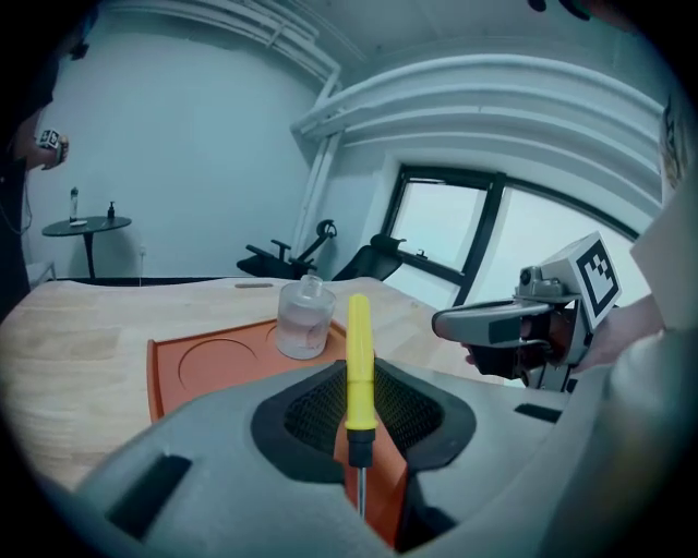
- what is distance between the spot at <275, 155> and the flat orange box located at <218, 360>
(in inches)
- 83.8 in.
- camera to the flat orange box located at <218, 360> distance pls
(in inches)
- 5.2 in.
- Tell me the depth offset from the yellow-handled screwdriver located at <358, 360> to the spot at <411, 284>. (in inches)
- 53.3 in.
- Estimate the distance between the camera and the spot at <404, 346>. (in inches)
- 15.3 in.
